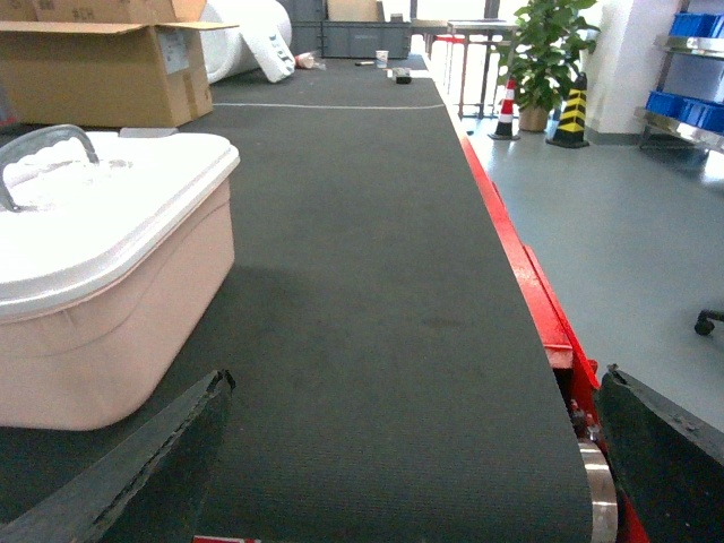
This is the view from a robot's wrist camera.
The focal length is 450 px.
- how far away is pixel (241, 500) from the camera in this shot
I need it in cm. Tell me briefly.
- I'd say 32.3 centimeters.
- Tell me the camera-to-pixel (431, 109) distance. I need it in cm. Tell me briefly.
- Approximately 147.2 centimeters.
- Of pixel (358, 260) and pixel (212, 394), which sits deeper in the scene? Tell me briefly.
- Pixel (358, 260).
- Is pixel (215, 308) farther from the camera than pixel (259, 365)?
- Yep.
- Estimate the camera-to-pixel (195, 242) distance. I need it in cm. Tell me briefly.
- About 42.1 centimeters from the camera.
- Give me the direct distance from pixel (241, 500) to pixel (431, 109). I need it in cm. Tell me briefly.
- Somewhere around 138.6 centimeters.
